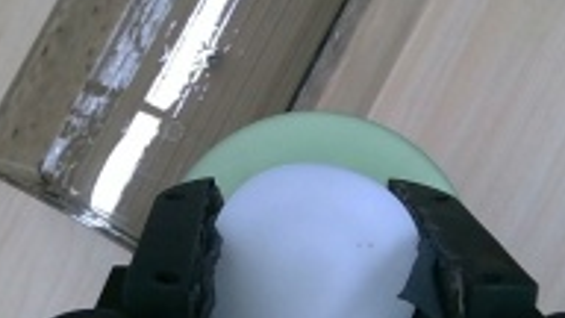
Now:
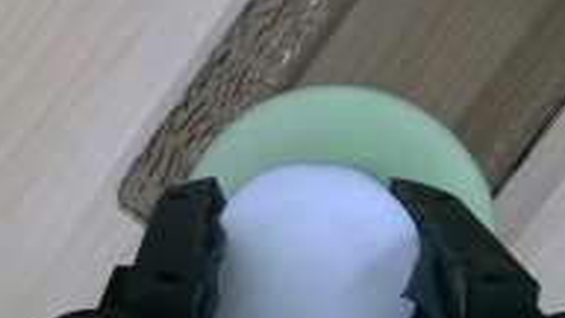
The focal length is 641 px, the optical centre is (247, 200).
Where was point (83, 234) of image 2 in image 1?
out of view
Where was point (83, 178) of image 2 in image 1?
out of view
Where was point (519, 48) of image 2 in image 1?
out of view
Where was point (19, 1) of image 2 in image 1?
out of view
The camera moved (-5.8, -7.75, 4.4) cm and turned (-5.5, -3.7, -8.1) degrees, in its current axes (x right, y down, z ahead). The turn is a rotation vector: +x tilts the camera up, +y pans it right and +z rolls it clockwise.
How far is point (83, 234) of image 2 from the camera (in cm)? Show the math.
In image 1: out of view, so can't triangulate
Depth ≈ 41.4 cm
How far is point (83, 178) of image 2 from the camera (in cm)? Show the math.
In image 1: out of view, so can't triangulate
Depth ≈ 41.5 cm
